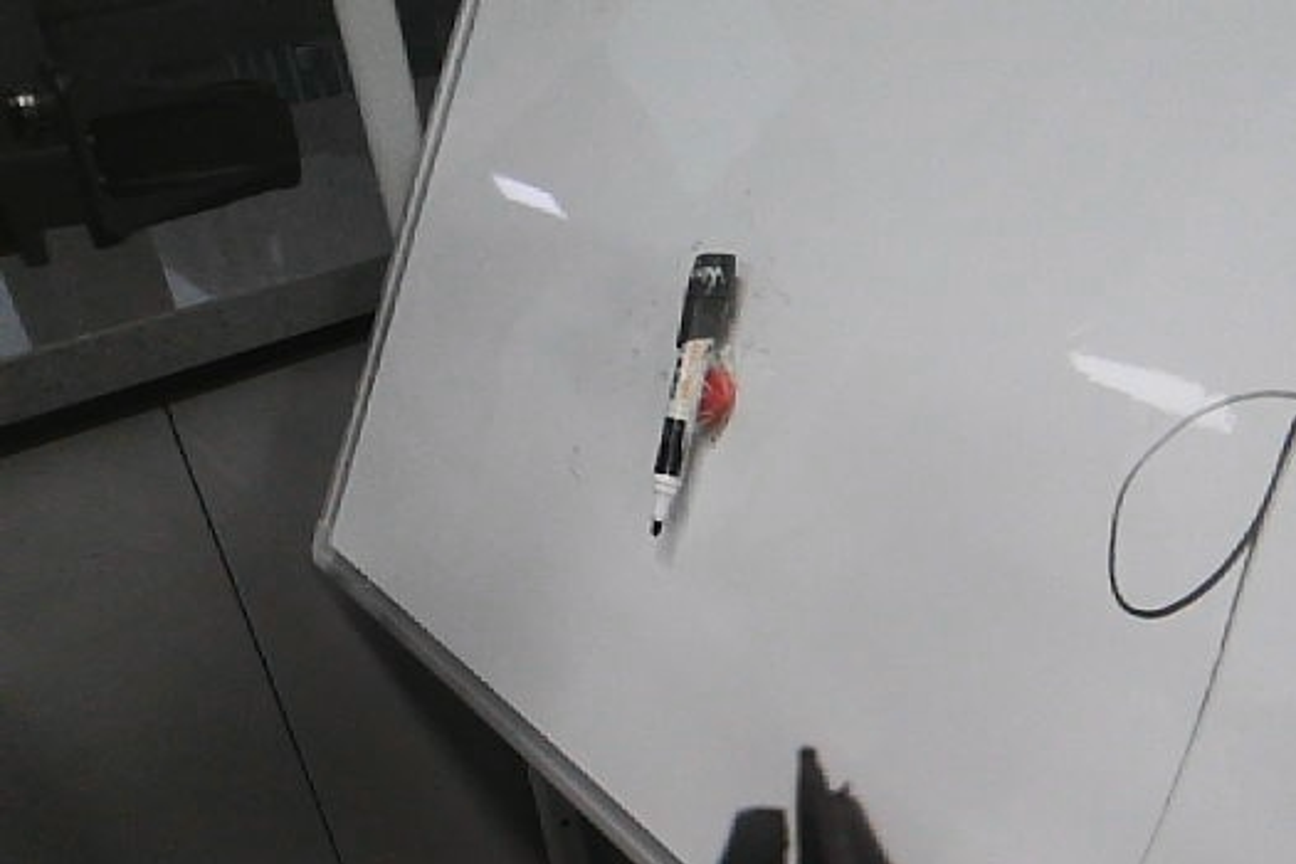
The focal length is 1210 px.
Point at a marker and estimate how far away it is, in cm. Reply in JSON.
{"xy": [709, 290], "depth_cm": 58.8}
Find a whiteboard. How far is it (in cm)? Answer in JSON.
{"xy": [1028, 233], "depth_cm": 48.7}
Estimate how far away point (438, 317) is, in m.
0.820
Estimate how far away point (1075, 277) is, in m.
0.471
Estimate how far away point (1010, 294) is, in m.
0.491
